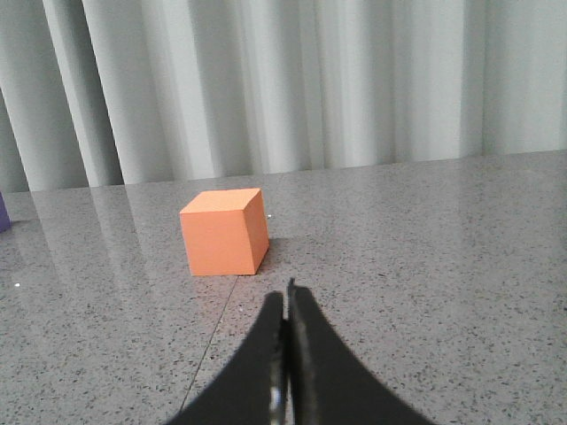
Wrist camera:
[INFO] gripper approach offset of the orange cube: 24 cm
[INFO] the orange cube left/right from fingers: Left 5 cm
